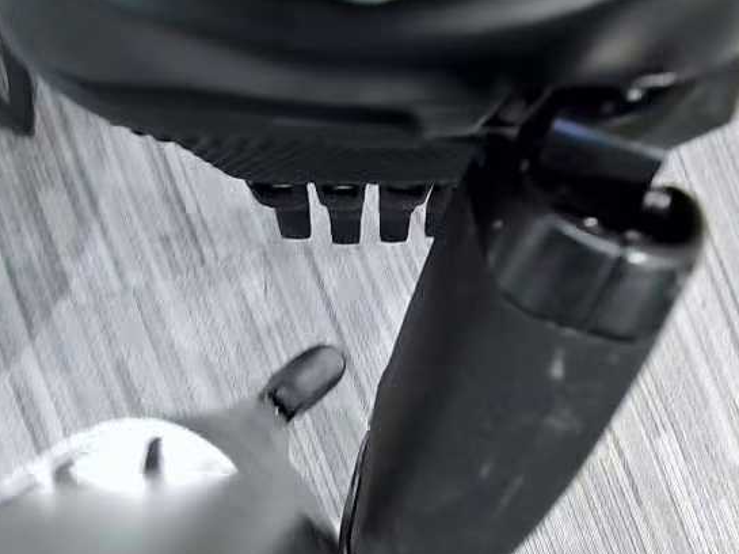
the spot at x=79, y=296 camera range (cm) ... 59
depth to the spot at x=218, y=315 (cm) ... 61
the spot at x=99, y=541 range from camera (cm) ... 12
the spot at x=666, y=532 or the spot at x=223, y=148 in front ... spot at x=223, y=148
